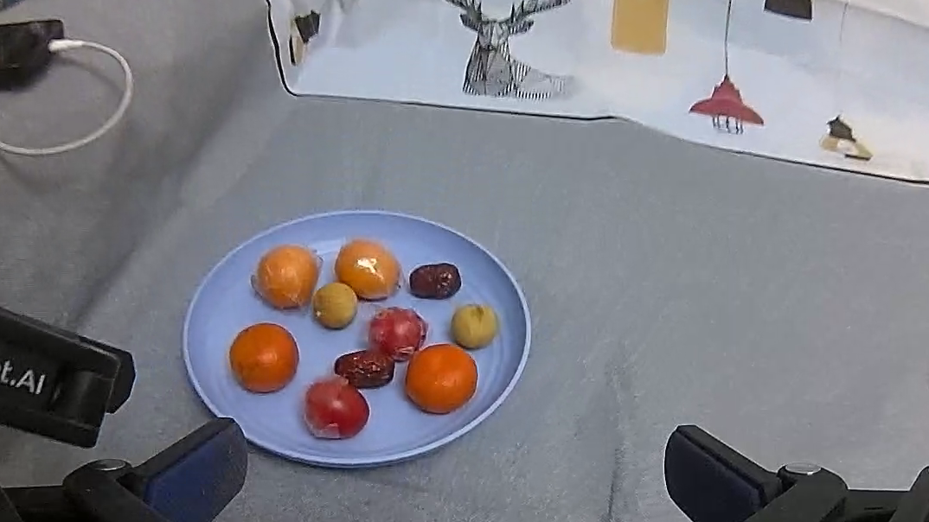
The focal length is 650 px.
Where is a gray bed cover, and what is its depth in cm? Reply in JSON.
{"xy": [874, 329], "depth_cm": 39.8}
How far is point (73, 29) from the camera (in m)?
0.368
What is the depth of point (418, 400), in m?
0.337
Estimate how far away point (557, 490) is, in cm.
31.0
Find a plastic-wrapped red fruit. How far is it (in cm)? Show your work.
Pixel: (335, 407)
Edges: (304, 407), (368, 407)
Span in the image = 368 − 304 = 64 px
Real span ≈ 3.3 cm
Distance from the camera = focal length × real span ÷ span in the image = 650 × 3.3 ÷ 64 = 33.5 cm
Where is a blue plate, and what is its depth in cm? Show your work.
Pixel: (225, 306)
Edges: (183, 339), (529, 339)
Span in the image = 529 − 183 = 346 px
Real span ≈ 19.9 cm
Distance from the camera = focal length × real span ÷ span in the image = 650 × 19.9 ÷ 346 = 37.4 cm
